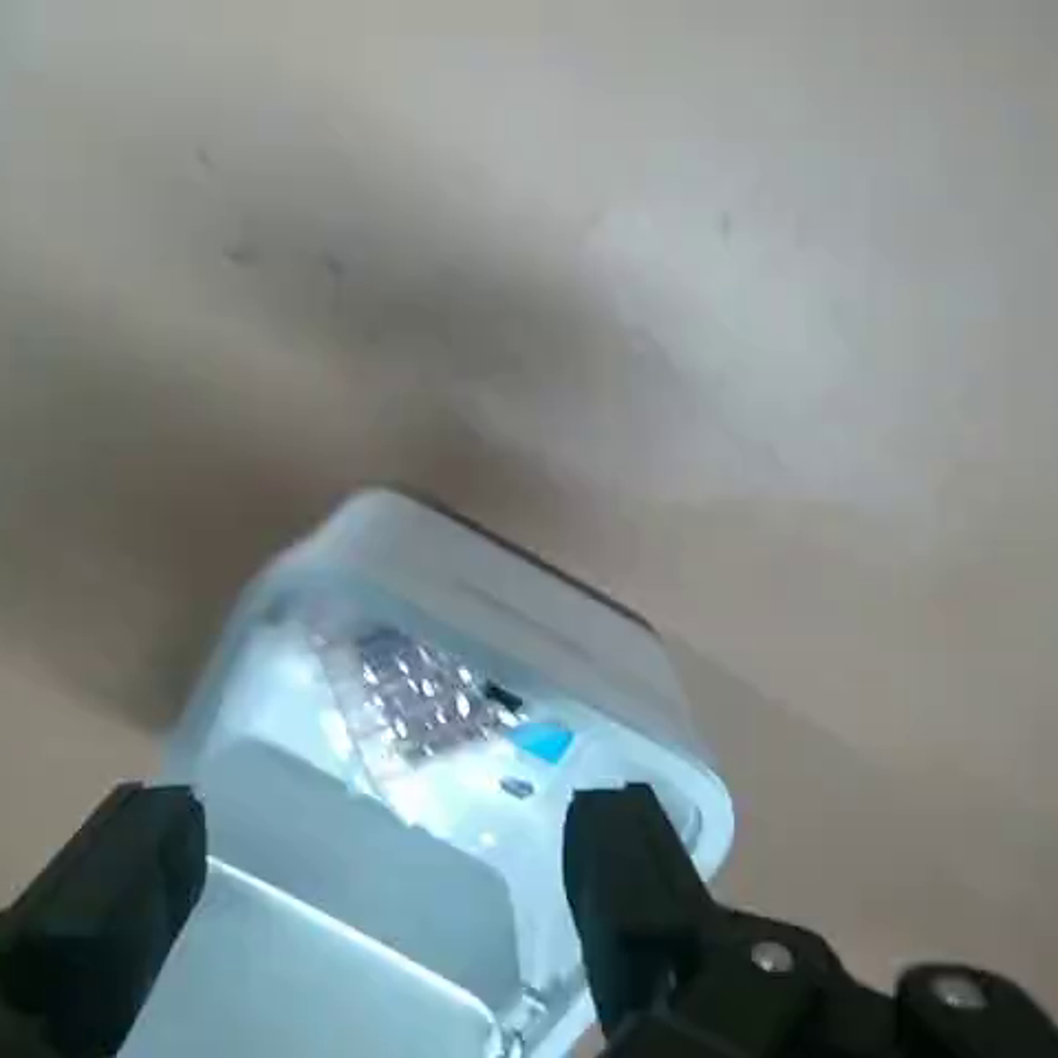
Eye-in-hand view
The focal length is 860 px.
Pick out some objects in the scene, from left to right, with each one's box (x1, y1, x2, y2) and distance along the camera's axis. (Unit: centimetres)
- clear plastic container: [123, 492, 734, 1058]; 34.3 cm
- small blue object: [507, 721, 573, 765]; 33.6 cm

